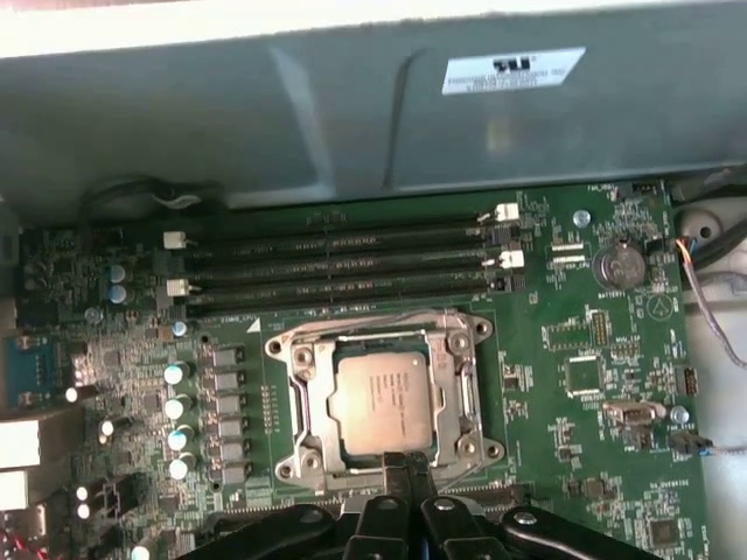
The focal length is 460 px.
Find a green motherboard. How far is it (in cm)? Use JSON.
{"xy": [549, 288], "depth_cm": 21.3}
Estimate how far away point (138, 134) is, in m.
0.133
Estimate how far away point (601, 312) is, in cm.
21.3
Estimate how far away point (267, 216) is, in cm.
21.3
